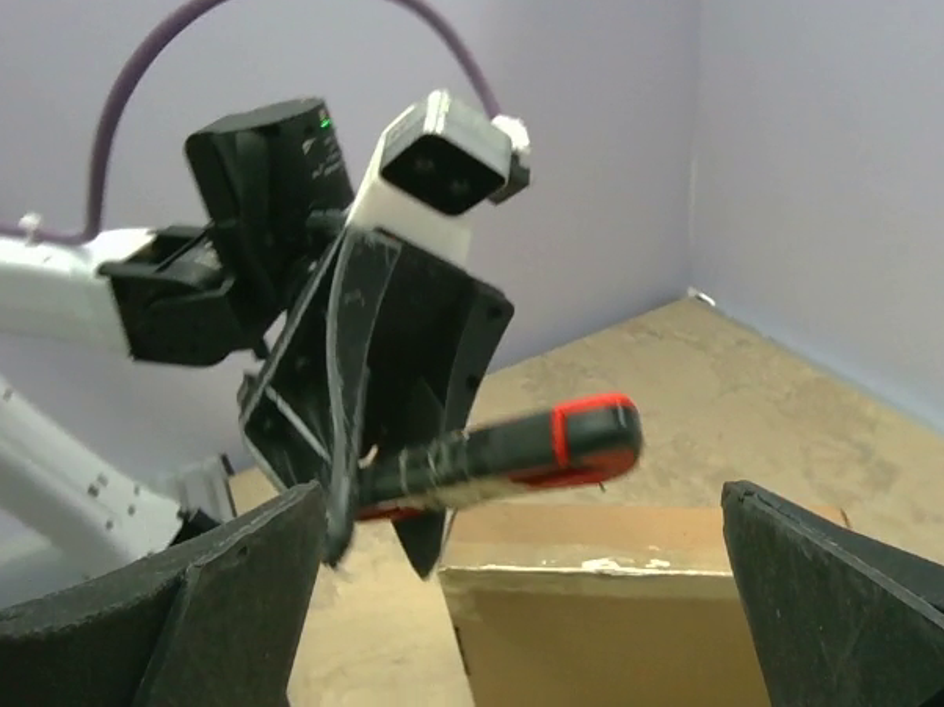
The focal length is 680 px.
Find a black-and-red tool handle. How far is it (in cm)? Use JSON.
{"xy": [568, 447], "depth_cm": 18.2}
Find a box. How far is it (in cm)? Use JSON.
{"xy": [587, 588], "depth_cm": 43.0}
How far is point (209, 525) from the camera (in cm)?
55.9
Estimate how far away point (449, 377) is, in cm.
28.7
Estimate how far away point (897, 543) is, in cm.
63.4
